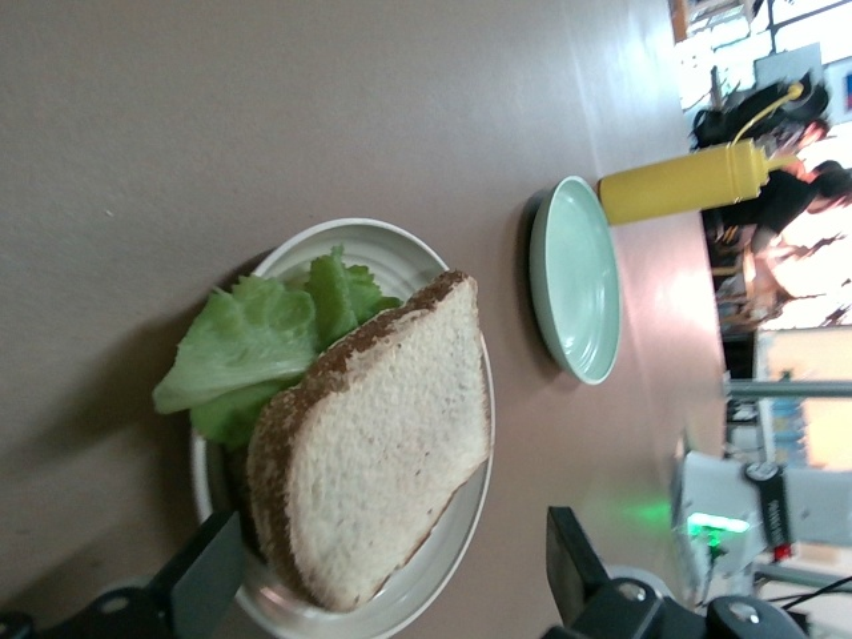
How far apart are the fingertips and the top slice? [centimetres]
4.4 cm.
